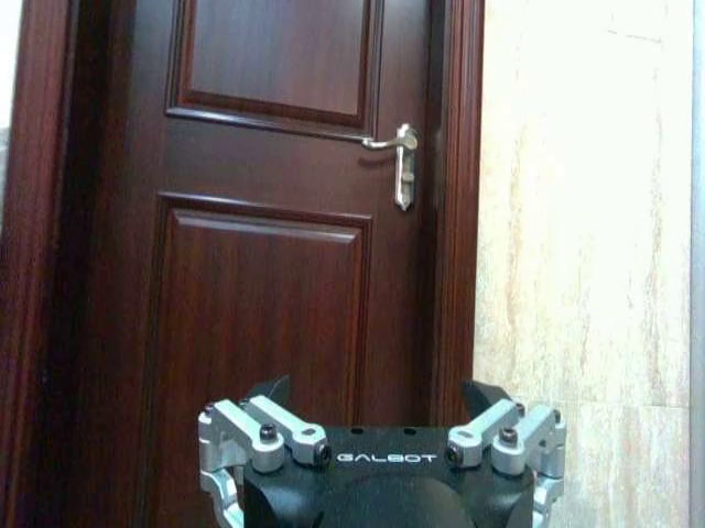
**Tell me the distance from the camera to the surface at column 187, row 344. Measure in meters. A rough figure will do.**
0.77

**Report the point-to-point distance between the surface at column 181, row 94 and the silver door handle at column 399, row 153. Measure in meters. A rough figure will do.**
0.49

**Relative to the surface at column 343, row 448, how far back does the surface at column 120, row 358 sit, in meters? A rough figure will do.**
0.61

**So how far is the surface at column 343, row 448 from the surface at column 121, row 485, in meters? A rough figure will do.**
0.83

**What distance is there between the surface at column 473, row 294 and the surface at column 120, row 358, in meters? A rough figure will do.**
0.74

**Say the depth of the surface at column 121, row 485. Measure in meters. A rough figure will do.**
0.75

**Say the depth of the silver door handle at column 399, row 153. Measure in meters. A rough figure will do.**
0.83

